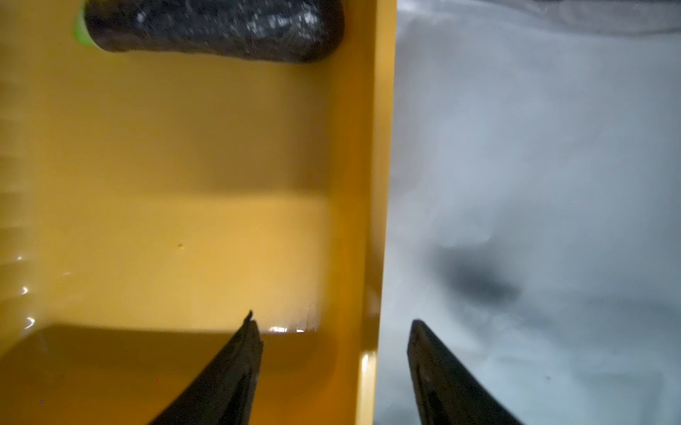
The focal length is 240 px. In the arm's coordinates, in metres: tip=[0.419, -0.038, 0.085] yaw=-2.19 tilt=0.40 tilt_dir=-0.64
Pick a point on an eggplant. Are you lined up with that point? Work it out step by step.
Eggplant: pixel (214, 29)
Where the gripper would land: (334, 275)
Offset right in the image ≈ -0.061 m
Offset up in the image ≈ 0.130 m
Image right, in the arm's axes = (cos(yaw), sin(yaw)) = (cos(-2.19), sin(-2.19)) = (-0.580, -0.814)
Image up, in the arm's axes = (-sin(yaw), cos(yaw)) = (0.814, -0.580)
Move = offset right × image right + offset up × image up = -0.061 × (-0.580, -0.814) + 0.130 × (0.814, -0.580) = (0.141, -0.026) m
Target = tip + move = (0.419, -0.038) + (0.141, -0.026) = (0.560, -0.064) m
Length of the move = √(0.141² + (-0.026)²) = 0.143 m
Lined up (within 0.02 m)? 0.143 ≥ 0.02, so no
